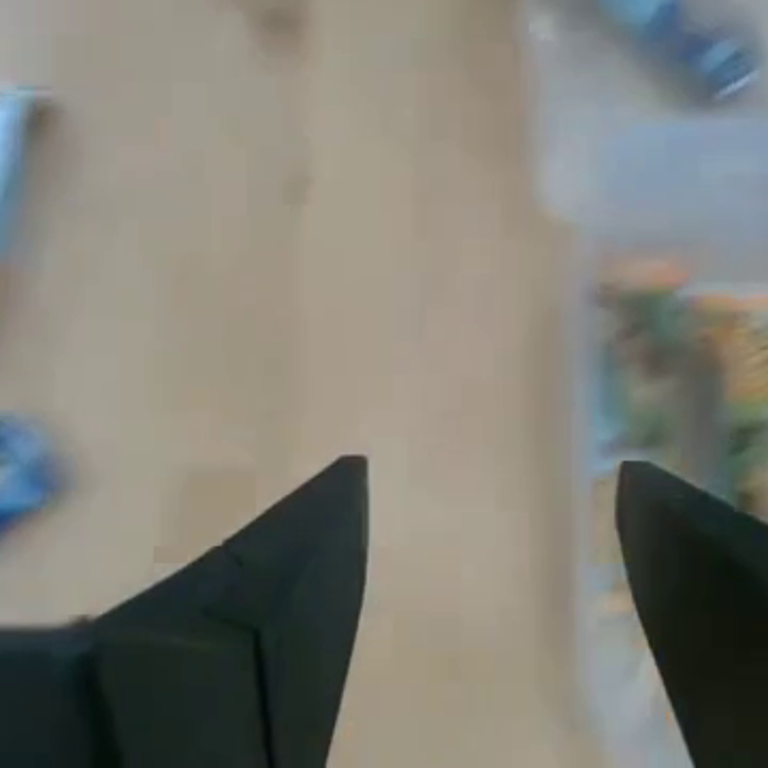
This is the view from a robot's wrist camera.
the green-tan tub @ [649, 385] horizontal side vs hand:
Right
forward reach from the fingertips to the green-tan tub @ [649, 385]:
135 millimetres
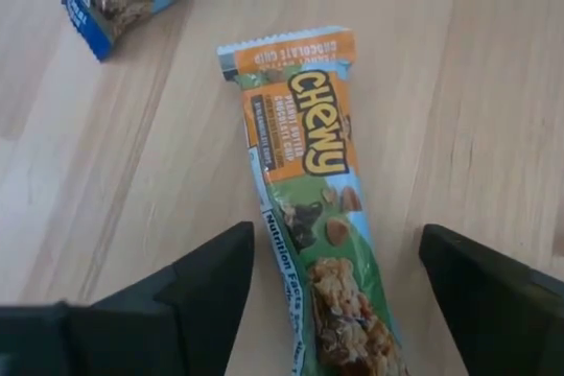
the orange-green Chewy bar @ [309, 198] horizontal side vs hand:
Left
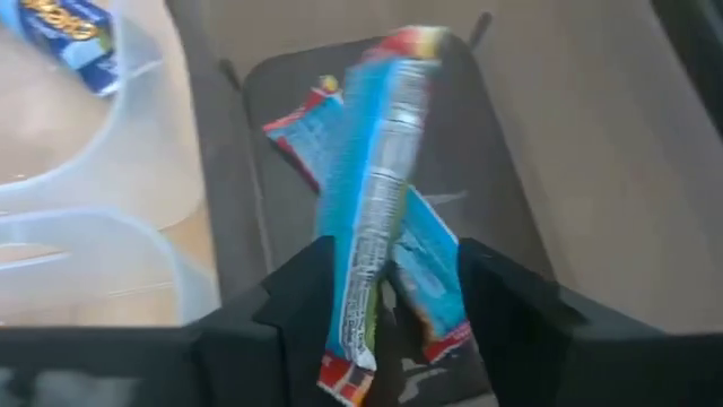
the dark tray @ [469, 158] horizontal side vs hand:
Right
